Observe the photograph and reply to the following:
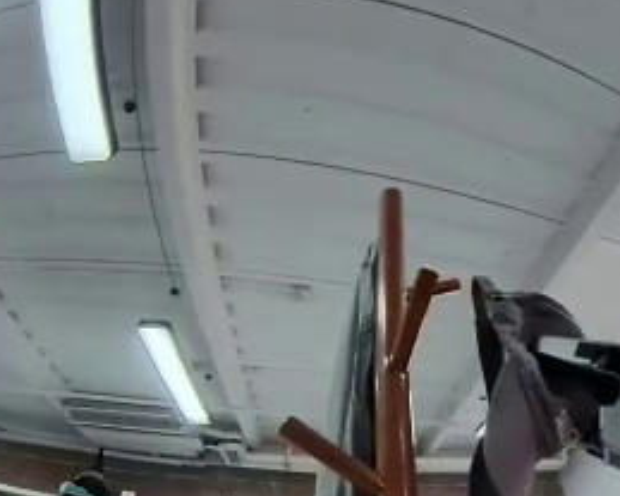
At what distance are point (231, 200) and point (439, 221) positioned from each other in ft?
3.621

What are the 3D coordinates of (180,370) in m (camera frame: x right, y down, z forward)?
(-0.927, 0.772, 2.557)

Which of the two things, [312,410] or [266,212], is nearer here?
[266,212]

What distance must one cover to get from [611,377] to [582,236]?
1.810 metres

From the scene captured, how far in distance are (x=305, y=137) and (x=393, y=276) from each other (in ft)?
5.069

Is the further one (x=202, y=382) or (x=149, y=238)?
(x=202, y=382)

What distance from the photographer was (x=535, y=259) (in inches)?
77.65

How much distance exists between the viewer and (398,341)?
30.2 centimetres

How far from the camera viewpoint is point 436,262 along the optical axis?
2.137m

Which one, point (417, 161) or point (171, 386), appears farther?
point (171, 386)

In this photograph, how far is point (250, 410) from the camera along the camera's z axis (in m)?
3.364

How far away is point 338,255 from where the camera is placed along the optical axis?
222.7 centimetres

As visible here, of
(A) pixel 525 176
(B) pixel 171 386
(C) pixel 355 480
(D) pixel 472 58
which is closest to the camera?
(C) pixel 355 480

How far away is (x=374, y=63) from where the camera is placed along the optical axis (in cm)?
157.4

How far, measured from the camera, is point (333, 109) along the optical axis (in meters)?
1.730

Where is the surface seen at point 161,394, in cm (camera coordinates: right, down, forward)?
(-144.5, 122.5, 336.2)

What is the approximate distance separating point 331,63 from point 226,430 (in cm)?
338.5

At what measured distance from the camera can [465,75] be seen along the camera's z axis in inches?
59.22

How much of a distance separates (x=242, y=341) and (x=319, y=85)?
1.888m

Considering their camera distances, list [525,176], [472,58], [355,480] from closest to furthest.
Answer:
[355,480], [472,58], [525,176]

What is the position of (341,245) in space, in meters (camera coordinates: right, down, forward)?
(0.173, -0.016, 2.182)

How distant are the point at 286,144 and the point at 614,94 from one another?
151.2cm

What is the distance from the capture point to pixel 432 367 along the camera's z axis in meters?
2.806
